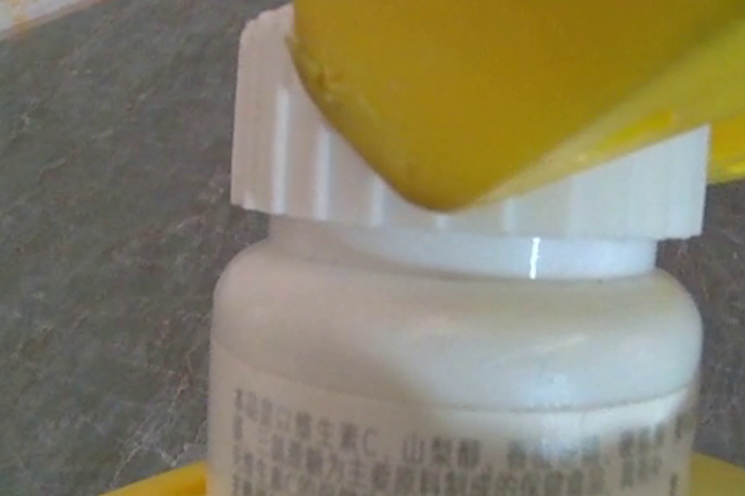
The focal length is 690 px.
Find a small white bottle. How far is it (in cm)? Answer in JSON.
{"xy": [453, 398], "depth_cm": 5.0}
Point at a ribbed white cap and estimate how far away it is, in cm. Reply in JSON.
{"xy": [297, 170], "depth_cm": 5.7}
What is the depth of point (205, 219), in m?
0.34
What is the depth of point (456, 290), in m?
0.05
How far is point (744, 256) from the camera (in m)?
0.37
